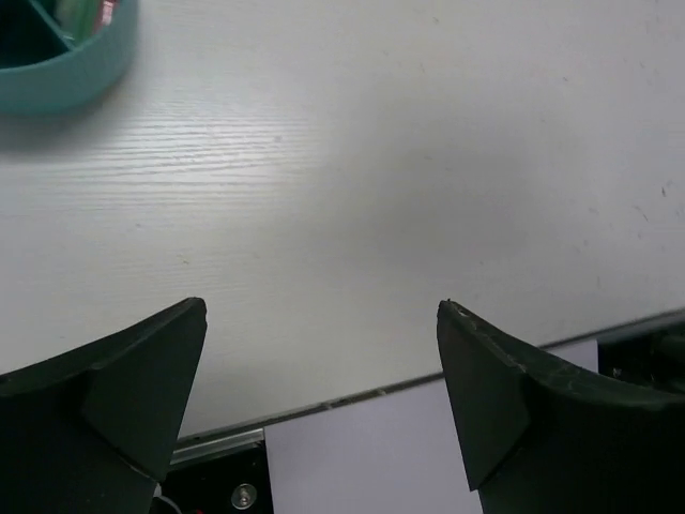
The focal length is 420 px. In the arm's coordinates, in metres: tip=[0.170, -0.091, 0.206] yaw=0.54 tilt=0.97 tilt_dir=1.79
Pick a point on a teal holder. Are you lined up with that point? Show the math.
Teal holder: pixel (50, 74)
Where the gripper would land if it went straight down: (224, 285)
Gap right in the picture ≈ -0.104 m
Gap up in the picture ≈ 0.115 m
Picture right, in the arm's axes = (cos(yaw), sin(yaw)) = (cos(0.54), sin(0.54)) = (0.858, 0.514)
Picture up, in the arm's axes = (-sin(yaw), cos(yaw)) = (-0.514, 0.858)
Move = gap right × picture right + gap up × picture up = -0.104 × (0.858, 0.514) + 0.115 × (-0.514, 0.858) = (-0.148, 0.045) m
Goal = tip + move = (0.170, -0.091) + (-0.148, 0.045) = (0.022, -0.046) m
Distance to move = √((-0.148)² + 0.045²) = 0.155 m
Lined up (within 0.02 m)? 0.155 ≥ 0.02, so no
